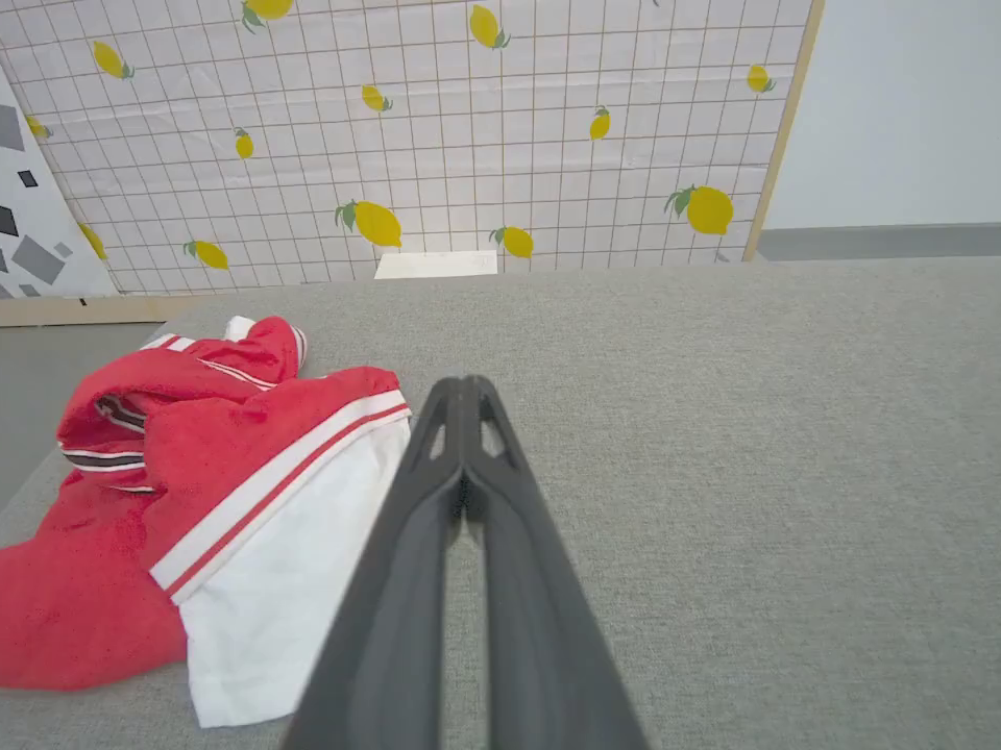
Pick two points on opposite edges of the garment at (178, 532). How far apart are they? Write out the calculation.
True size ≈ 19.8 cm
Opposite edges: (117, 678), (270, 318)
Size in pixels = √((270 - 117)² + (678 - 318)²) = 391 px
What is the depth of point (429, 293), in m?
0.427
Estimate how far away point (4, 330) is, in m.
1.152
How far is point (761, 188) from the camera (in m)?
0.850
